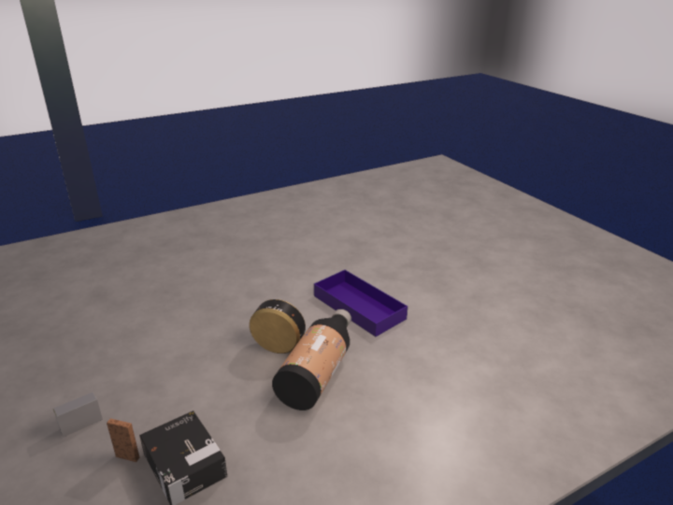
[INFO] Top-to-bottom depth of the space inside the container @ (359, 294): 1.0 inches
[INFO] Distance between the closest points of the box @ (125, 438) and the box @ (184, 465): 0.2 inches
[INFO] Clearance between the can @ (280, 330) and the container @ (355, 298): 4.0 inches
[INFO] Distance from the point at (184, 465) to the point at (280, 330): 10.1 inches
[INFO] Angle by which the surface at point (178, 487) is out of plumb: 0 degrees
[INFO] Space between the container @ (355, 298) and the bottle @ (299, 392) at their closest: 1.1 inches
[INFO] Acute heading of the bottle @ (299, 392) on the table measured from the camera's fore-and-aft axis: 22 degrees
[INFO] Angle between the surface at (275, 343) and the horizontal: 90 degrees
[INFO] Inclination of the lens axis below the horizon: 29 degrees
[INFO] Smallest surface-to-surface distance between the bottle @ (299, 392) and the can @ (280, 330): 0.2 inches
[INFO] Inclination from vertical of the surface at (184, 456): 90 degrees
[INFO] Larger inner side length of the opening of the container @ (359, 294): 6.2 inches
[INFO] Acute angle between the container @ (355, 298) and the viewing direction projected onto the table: 41 degrees
